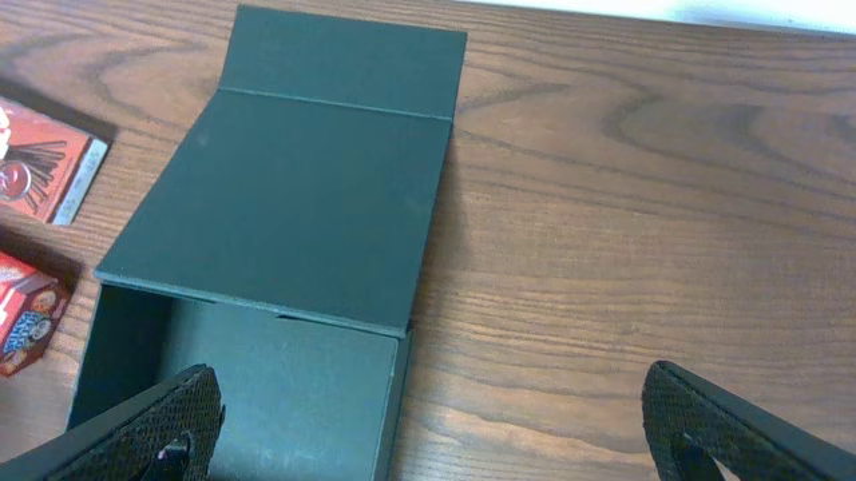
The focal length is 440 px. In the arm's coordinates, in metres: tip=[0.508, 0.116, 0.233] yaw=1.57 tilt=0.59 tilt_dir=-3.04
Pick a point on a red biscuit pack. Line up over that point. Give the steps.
Red biscuit pack: at (34, 295)
Spot straight below the gripper: (446, 332)
Error right in the picture ≈ -0.311 m
Error up in the picture ≈ 0.024 m
Picture right, in the arm's axes = (cos(yaw), sin(yaw)) = (cos(1.57), sin(1.57)) = (0.001, 1.000)
Picture up, in the arm's axes = (-sin(yaw), cos(yaw)) = (-1.000, 0.001)
Move = error right × picture right + error up × picture up = -0.311 × (0.001, 1.000) + 0.024 × (-1.000, 0.001) = (-0.024, -0.311) m
Target = tip + move = (0.508, 0.116) + (-0.024, -0.311) = (0.484, -0.195) m
Distance to move = √((-0.024)² + (-0.311)²) = 0.312 m
Already lined up (within 0.02 m)? 0.312 ≥ 0.02, so no
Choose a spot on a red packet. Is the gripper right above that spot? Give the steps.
Red packet: at (51, 154)
Spot straight below the gripper: (446, 332)
Error right in the picture ≈ -0.320 m
Error up in the picture ≈ 0.138 m
Picture right, in the arm's axes = (cos(yaw), sin(yaw)) = (cos(1.57), sin(1.57)) = (0.001, 1.000)
Picture up, in the arm's axes = (-sin(yaw), cos(yaw)) = (-1.000, 0.001)
Move = error right × picture right + error up × picture up = -0.320 × (0.001, 1.000) + 0.138 × (-1.000, 0.001) = (-0.138, -0.320) m
Target = tip + move = (0.508, 0.116) + (-0.138, -0.320) = (0.370, -0.204) m
Distance to move = √((-0.138)² + (-0.320)²) = 0.348 m
Lined up (within 0.02 m)? 0.348 ≥ 0.02, so no
